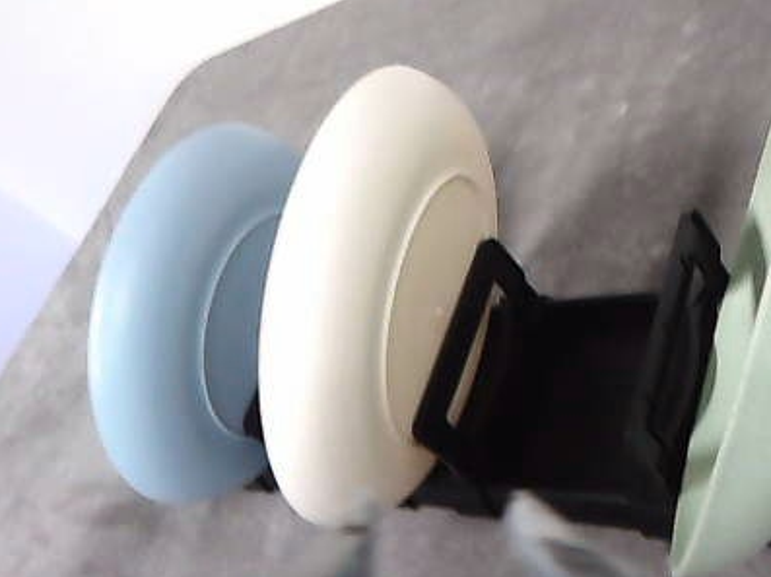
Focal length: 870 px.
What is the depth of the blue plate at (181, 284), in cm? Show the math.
Real span ≈ 17.6 cm
Edge pixels: (166, 499), (206, 129)
Apparent span = √((206 − 166)² + (499 − 129)²) = 372 px
Depth = focal length × real span ÷ apparent span = 870 × 17.6 ÷ 372 = 41.2 cm
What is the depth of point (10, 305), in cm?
123.5
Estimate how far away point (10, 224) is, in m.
1.210
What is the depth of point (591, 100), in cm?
54.6
